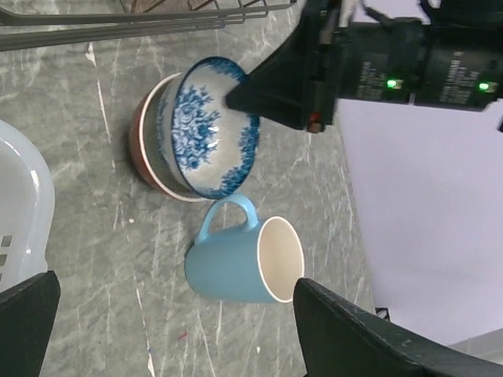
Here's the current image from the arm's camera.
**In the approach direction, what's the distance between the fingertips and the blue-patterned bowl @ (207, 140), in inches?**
9.5 in from the fingertips.

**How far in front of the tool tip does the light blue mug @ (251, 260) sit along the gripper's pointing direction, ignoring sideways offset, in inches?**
About 5.4 in, forward only.

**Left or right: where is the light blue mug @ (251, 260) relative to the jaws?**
For the light blue mug @ (251, 260), it's right.

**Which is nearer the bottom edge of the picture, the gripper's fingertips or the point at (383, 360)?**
The point at (383, 360) is nearer the bottom of the picture than the gripper's fingertips.

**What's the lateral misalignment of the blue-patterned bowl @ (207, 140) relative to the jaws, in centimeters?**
Approximately 1.9 cm to the right.

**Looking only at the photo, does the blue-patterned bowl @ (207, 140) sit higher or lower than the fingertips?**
The blue-patterned bowl @ (207, 140) is higher in the photo.

